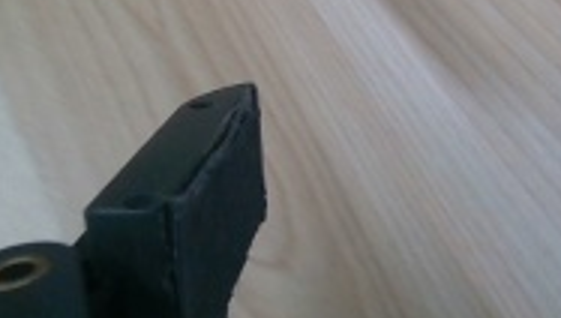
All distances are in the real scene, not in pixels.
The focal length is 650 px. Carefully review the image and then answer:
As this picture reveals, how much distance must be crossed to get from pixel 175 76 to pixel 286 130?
3.1cm

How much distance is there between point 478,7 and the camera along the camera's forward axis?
0.166m

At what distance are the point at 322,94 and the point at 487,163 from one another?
0.142 ft

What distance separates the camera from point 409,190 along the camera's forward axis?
14.9 centimetres

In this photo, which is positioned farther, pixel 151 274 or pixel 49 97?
pixel 49 97

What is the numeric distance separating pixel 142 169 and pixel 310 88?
8.9 centimetres

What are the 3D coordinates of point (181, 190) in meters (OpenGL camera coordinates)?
(-0.010, -0.003, -0.073)

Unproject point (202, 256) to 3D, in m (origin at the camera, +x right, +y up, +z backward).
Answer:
(-0.008, -0.010, -0.076)

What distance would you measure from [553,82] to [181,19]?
0.097m

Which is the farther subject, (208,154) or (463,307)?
(463,307)

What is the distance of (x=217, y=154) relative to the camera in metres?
0.081

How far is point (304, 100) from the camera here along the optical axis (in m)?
0.161

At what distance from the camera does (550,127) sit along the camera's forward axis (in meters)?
0.151

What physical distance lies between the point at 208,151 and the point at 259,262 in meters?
0.070

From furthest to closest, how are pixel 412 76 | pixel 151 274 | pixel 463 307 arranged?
pixel 412 76 > pixel 463 307 > pixel 151 274

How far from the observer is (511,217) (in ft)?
0.472

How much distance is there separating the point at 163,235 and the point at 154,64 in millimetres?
106

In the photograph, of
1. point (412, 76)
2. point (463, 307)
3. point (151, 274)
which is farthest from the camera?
point (412, 76)

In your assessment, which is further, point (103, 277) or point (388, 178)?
point (388, 178)

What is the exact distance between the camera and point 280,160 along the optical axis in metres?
0.156

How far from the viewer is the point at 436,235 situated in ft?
0.474

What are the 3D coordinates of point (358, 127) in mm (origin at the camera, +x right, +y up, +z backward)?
(19, 7, -156)

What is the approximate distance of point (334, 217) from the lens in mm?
149
